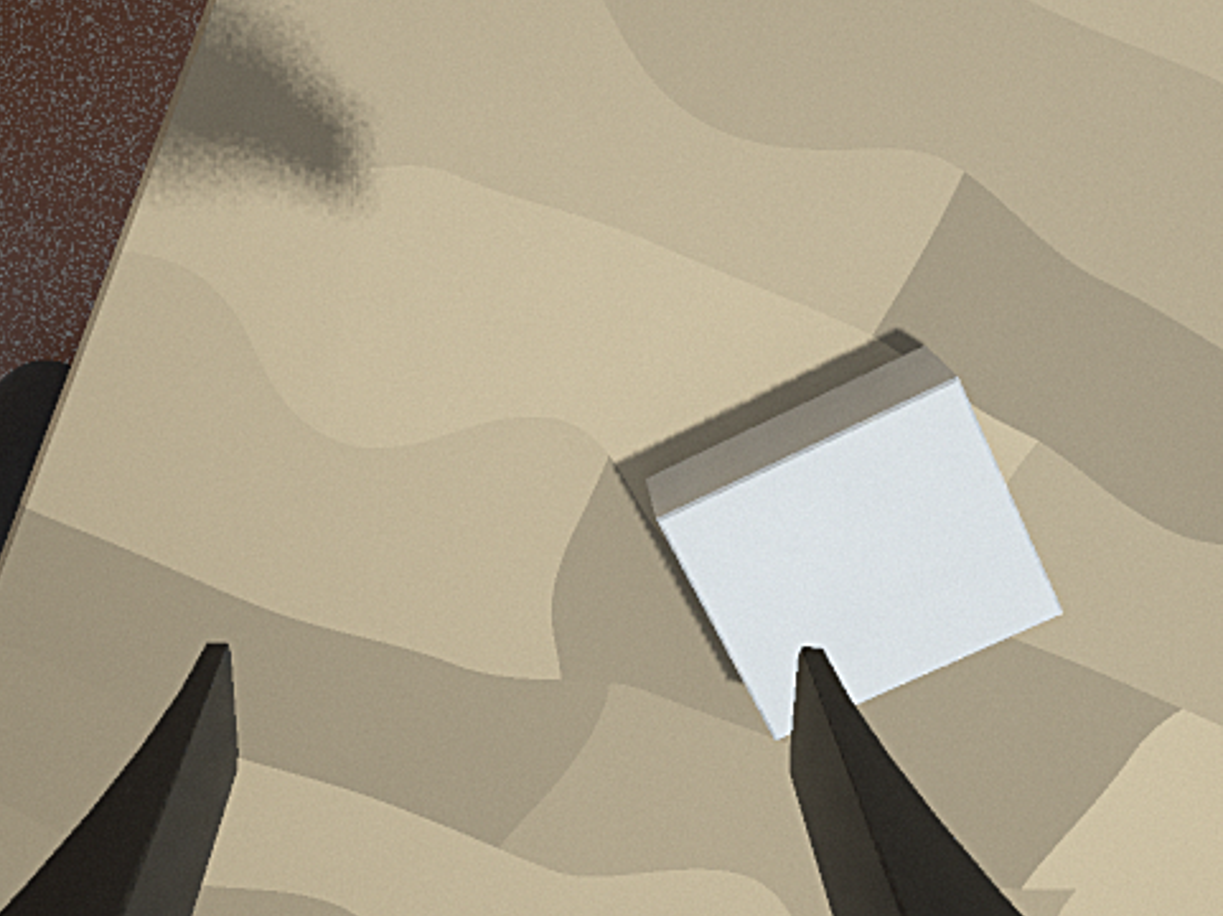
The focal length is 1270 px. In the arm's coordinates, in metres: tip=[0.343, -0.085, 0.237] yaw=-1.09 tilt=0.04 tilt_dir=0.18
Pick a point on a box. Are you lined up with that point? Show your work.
Box: pixel (855, 538)
Where the gripper would land: (507, 312)
Gap right in the picture ≈ 0.081 m
Gap up in the picture ≈ -0.047 m
Picture right, in the arm's axes = (cos(yaw), sin(yaw)) = (cos(-1.09), sin(-1.09)) = (0.462, -0.887)
Picture up, in the arm's axes = (-sin(yaw), cos(yaw)) = (0.887, 0.462)
Move = gap right × picture right + gap up × picture up = 0.081 × (0.462, -0.887) + (-0.047) × (0.887, 0.462) = (-0.004, -0.094) m
Target = tip + move = (0.343, -0.085) + (-0.004, -0.094) = (0.339, -0.179) m
Distance to move = √((-0.004)² + (-0.094)²) = 0.094 m
Lined up (within 0.02 m)? 0.094 ≥ 0.02, so no
